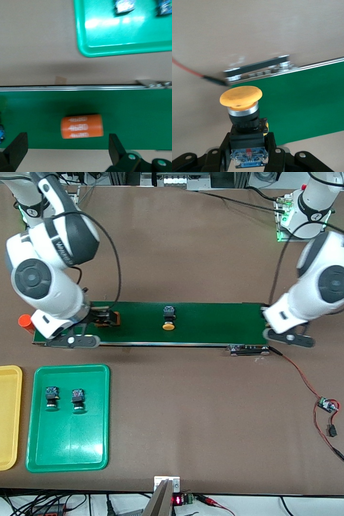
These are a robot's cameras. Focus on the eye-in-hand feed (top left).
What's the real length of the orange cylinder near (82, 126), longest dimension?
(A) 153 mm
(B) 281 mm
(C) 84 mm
C

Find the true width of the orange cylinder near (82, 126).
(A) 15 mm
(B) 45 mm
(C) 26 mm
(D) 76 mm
B

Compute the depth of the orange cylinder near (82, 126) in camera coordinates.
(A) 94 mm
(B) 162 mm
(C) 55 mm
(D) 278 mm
D

